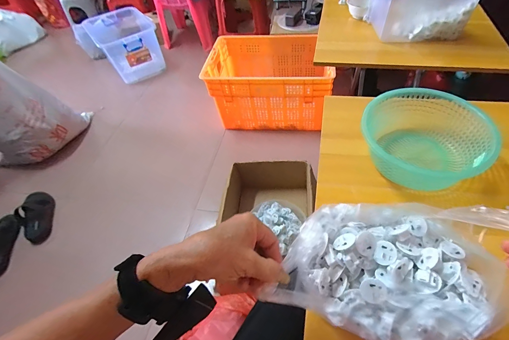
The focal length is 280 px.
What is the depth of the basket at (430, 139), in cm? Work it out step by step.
Edge pixels: (363, 137), (501, 137)
Physical span ≈ 28.1 cm
Apparent span = 501 − 363 = 138 px
Distance from the camera = focal length × physical span / apparent span = 280 × 28.1 / 138 = 57.0 cm
